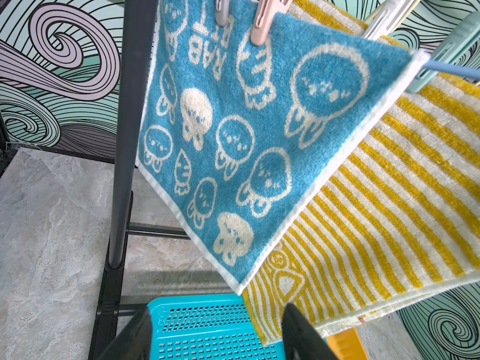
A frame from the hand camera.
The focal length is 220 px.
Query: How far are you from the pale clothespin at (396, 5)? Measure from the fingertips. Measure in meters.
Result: The pale clothespin at (396, 5) is 0.197 m away.
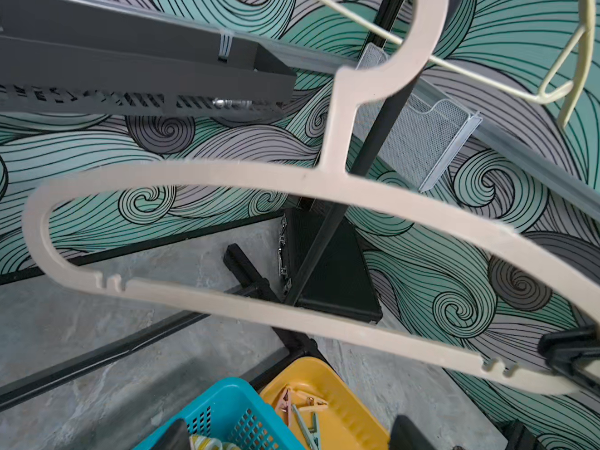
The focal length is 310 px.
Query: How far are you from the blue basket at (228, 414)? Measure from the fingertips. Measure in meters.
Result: The blue basket at (228, 414) is 0.378 m away.
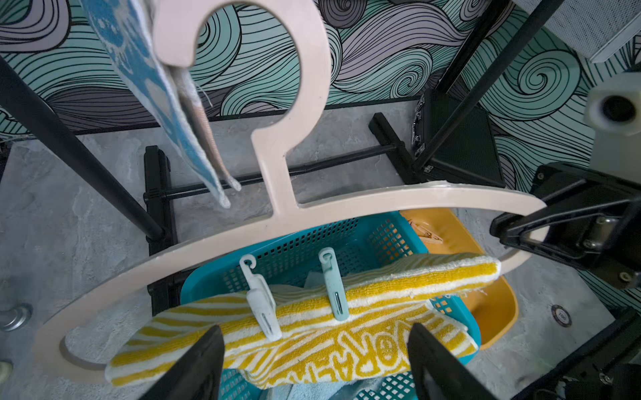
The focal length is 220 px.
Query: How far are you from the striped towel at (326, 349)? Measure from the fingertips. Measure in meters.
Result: The striped towel at (326, 349) is 0.179 m away.
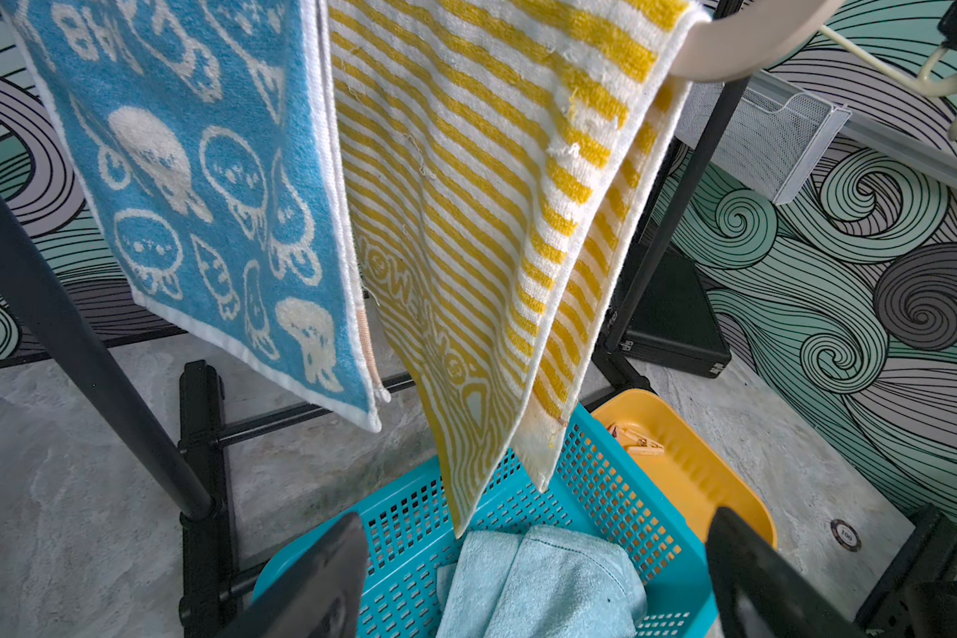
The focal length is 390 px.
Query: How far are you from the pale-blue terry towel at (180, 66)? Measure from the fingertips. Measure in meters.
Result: The pale-blue terry towel at (180, 66) is 0.240 m away.
